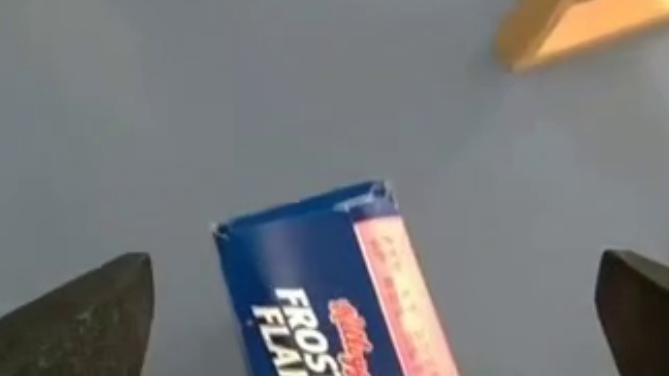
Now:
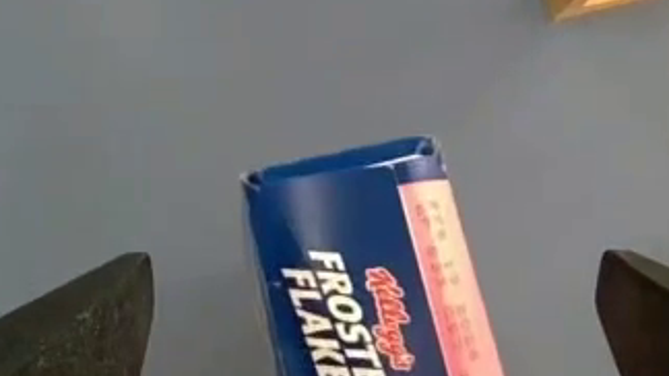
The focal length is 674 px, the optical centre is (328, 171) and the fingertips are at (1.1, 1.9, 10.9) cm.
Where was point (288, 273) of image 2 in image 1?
[257, 312]
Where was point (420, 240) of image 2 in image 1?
[377, 273]
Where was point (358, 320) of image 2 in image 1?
[324, 350]
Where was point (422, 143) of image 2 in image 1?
[374, 186]
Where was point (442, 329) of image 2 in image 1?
[403, 354]
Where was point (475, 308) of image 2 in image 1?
[434, 333]
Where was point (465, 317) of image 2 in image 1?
[424, 341]
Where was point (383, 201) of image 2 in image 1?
[340, 239]
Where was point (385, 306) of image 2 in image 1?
[348, 336]
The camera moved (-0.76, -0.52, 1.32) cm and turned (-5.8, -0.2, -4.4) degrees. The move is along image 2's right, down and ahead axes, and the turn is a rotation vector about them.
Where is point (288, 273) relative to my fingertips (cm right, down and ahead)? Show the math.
Match in image 1: (257, 312)
Lens distortion: small
Without the rotation = (257, 312) rotated by (5.8, 0.2, 4.4) degrees = (253, 236)
Parallax in y = 236 - 273 = -37 px
Pixels from centre = 236 - 171 = 65 px
Depth = (focal length * move down - pixels from centre * move ahead) / parallax = (674 * (-0.52) - 65 * 1.32) / (-37) = (-350.48 - 85.8) / (-37) = -436.28 / (-37) = 11.8 cm
Right of the camera = (x - centre x) * depth / focal length = (288 - 328) * 11.8 / 674 = -0.7 cm
Down from the camera = (y - centre y) * depth / focal length = (273 - 171) * 11.8 / 674 = 1.8 cm
Offset = (right, down, depth) - fingertips = (-0.7, 1.8, 11.8) - (1.1, 1.9, 10.9) = (-1.8, -0.1, 0.9) cm
Is that point where the fingertips would close? maybe
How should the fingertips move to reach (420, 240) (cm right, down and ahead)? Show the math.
Match in image 1: (377, 273)
Lens distortion: small
Without the rotation = (377, 273) rotated by (5.8, 0.2, 4.4) degrees = (374, 208)
Parallax in x = 374 - 420 = -46 px
Pixels from centre = 374 - 328 = 46 px
Depth = (focal length * move right - pixels from centre * move ahead) / parallax = (674 * (-0.76) - 46 * 1.32) / (-46) = (-512.24 - 60.72) / (-46) = -572.96 / (-46) = 12.5 cm
Right of the camera = (x - centre x) * depth / focal length = (420 - 328) * 12.5 / 674 = 1.7 cm
Down from the camera = (y - centre y) * depth / focal length = (240 - 171) * 12.5 / 674 = 1.3 cm
Offset = (right, down, depth) - fingertips = (1.7, 1.3, 12.5) - (1.1, 1.9, 10.9) = (0.6, -0.6, 1.6) cm
Is that point where the fingertips would close? no
